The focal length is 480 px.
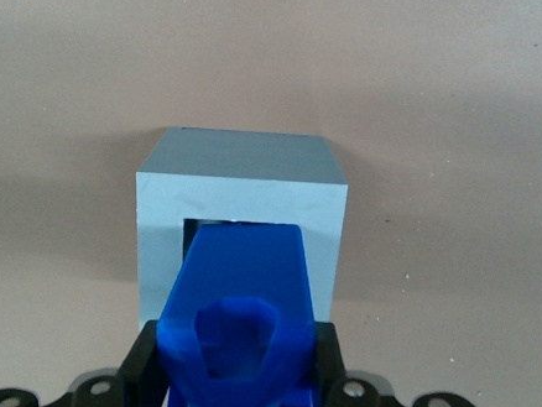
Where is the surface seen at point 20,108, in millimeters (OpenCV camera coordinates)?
(-140, -53, 263)

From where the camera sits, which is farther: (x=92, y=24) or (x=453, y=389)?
(x=453, y=389)

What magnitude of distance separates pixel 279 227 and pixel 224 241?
3.0 cm

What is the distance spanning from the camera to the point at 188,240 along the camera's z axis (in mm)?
220

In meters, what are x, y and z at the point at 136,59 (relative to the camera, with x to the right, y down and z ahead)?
(-0.073, -0.078, 0.255)

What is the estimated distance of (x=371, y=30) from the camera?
0.829 feet

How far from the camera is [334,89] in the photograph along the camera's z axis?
26.5 centimetres

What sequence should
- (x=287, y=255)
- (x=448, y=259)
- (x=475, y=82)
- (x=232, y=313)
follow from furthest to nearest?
(x=448, y=259)
(x=475, y=82)
(x=287, y=255)
(x=232, y=313)

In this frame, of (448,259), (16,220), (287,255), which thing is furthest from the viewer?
(448,259)

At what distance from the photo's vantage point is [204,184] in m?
0.20

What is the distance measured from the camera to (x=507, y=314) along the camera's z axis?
1.091 ft

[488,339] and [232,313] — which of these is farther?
[488,339]

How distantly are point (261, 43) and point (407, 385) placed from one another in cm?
26.3

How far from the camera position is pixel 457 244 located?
0.31 meters

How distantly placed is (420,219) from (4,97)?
254mm

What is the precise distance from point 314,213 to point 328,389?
10.3 cm

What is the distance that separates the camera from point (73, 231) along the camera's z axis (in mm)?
295

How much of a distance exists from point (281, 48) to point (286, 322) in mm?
166

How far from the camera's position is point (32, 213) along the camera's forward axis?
289mm

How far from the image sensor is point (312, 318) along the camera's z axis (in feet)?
0.46

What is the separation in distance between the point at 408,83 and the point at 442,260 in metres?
0.12

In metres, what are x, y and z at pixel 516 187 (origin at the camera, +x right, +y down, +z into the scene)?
(0.153, -0.010, 0.294)

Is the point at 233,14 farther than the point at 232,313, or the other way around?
the point at 233,14
